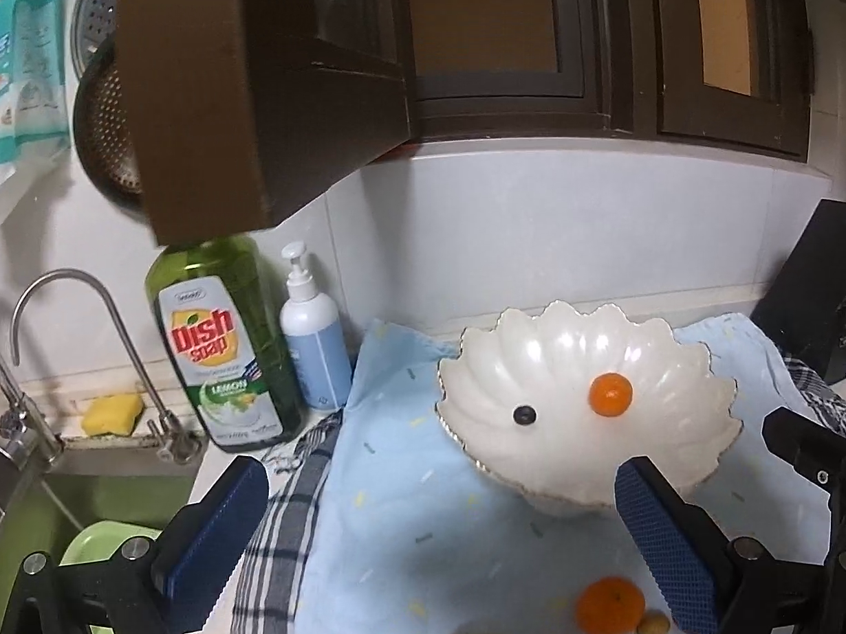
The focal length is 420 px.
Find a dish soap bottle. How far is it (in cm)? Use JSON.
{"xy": [227, 346], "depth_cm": 33.9}
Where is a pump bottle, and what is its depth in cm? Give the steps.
Pixel: (316, 339)
Opposite edges: (284, 336), (339, 318)
Apparent size = √((339 - 284)² + (336 - 318)²) = 58 px
Physical size ≈ 5.7 cm
Depth = focal length · physical size / apparent size = 420 · 5.7 / 58 = 41.3 cm
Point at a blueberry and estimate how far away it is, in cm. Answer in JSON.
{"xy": [524, 415], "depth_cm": 40.2}
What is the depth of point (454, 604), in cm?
25.8
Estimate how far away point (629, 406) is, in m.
0.406
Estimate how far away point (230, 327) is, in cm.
33.3
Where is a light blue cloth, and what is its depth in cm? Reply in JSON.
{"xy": [419, 560], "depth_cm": 29.1}
